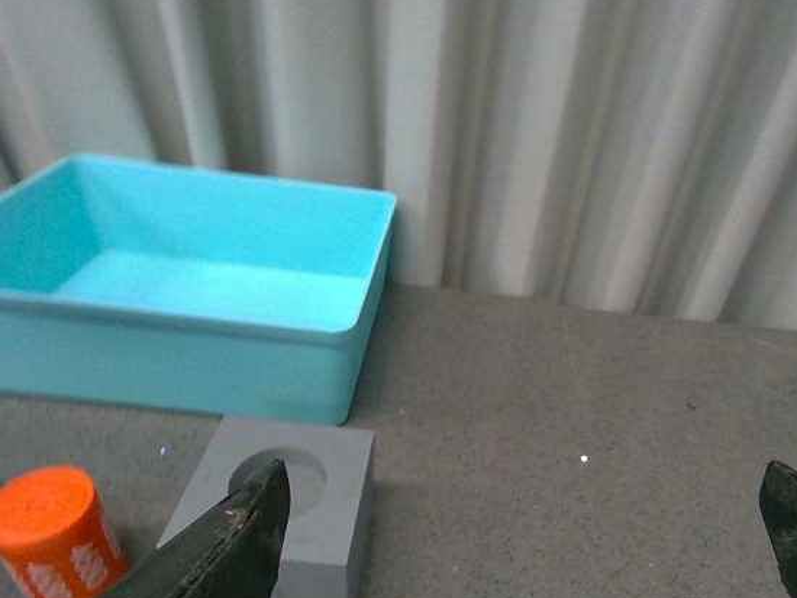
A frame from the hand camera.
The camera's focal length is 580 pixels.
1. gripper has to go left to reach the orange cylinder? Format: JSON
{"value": true}
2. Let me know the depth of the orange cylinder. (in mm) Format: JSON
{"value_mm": 266}
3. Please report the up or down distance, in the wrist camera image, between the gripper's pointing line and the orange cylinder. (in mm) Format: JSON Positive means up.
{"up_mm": -144}
